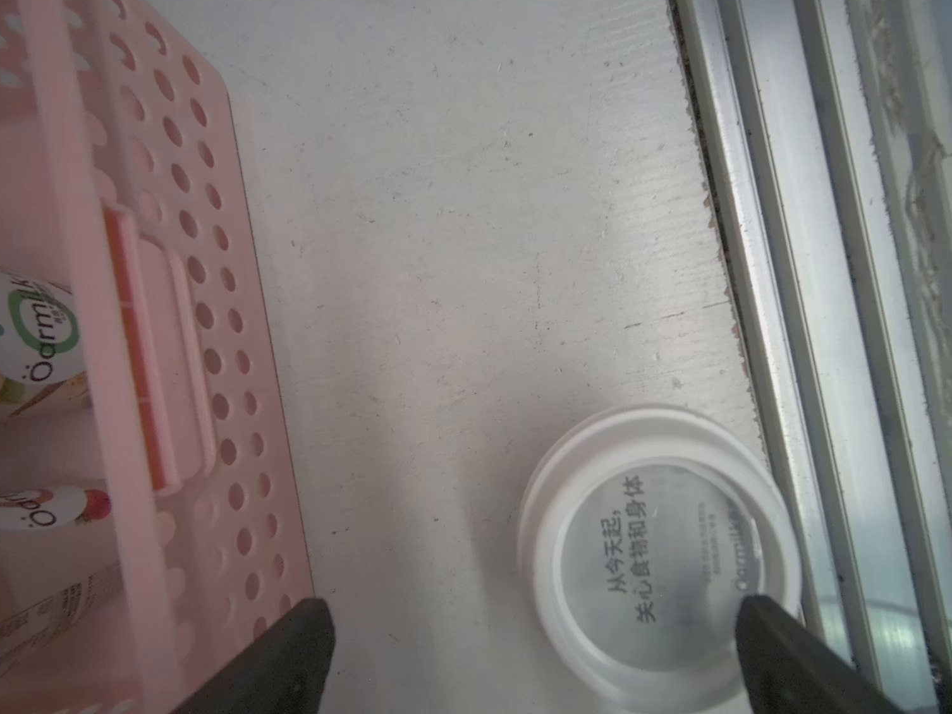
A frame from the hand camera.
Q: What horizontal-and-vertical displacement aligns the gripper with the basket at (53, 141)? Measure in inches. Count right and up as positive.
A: -4.3, 3.4
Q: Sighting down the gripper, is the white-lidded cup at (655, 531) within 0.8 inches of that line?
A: No.
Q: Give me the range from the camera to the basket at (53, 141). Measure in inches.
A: 3.9
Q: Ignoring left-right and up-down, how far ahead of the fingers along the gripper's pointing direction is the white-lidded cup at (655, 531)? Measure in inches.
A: 0.7
